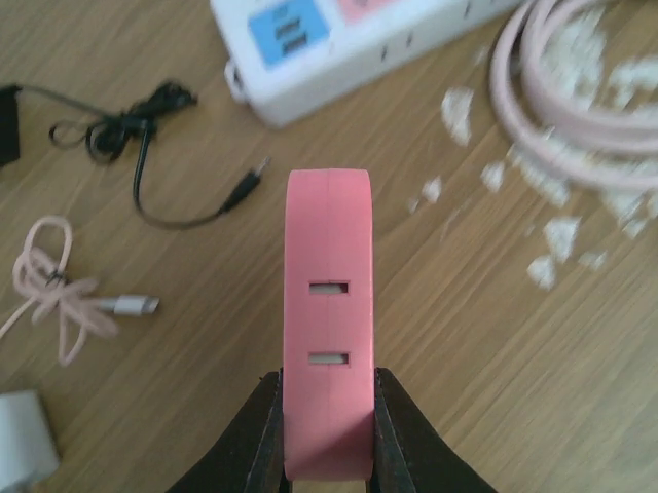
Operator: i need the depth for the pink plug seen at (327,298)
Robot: 7.3 centimetres, roughly.
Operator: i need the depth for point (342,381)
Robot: 7.2 centimetres, roughly.
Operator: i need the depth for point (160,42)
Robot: 25.0 centimetres, roughly.
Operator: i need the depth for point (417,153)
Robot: 19.3 centimetres, roughly.
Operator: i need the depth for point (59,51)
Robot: 27.3 centimetres, roughly.
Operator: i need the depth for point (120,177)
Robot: 23.6 centimetres, roughly.
